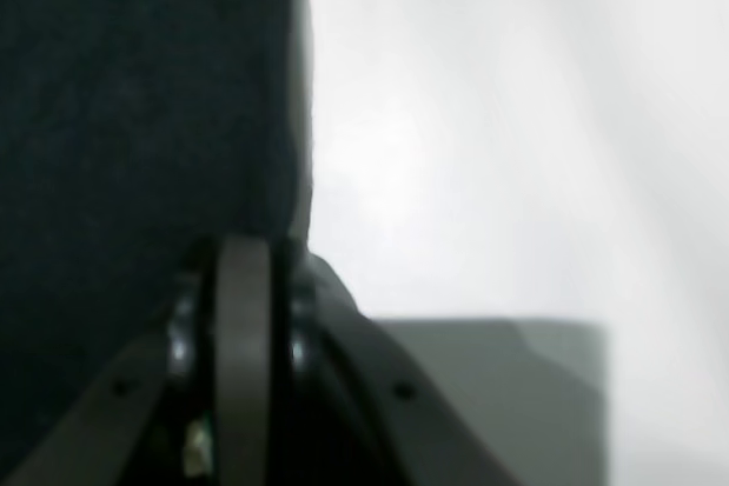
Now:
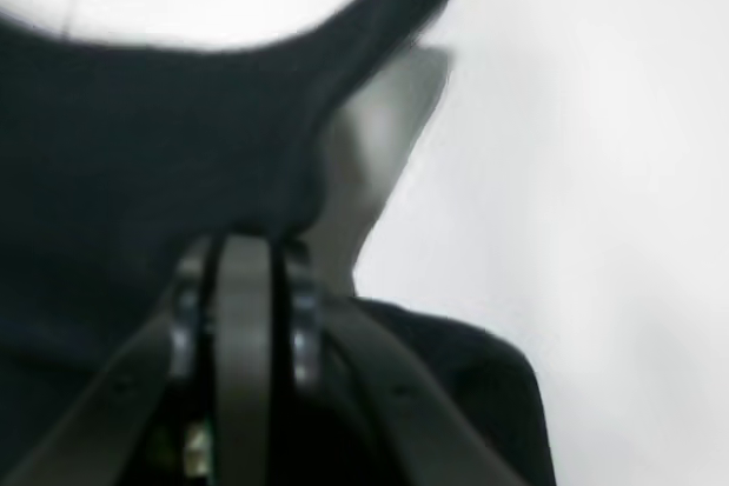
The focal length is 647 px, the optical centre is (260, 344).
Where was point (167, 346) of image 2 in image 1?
on the gripper
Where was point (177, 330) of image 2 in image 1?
on the gripper
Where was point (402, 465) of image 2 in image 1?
on the gripper
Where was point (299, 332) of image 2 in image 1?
on the gripper
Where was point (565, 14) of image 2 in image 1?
out of view
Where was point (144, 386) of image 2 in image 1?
on the gripper
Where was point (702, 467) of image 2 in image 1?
out of view
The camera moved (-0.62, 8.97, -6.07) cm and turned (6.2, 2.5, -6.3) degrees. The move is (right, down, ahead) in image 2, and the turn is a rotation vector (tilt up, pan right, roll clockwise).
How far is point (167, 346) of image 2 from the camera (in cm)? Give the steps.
Match in image 1: it moves with the camera, so can't triangulate
Depth ~ 9.4 cm
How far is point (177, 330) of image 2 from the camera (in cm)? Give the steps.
Match in image 1: it moves with the camera, so can't triangulate
Depth ~ 9.7 cm
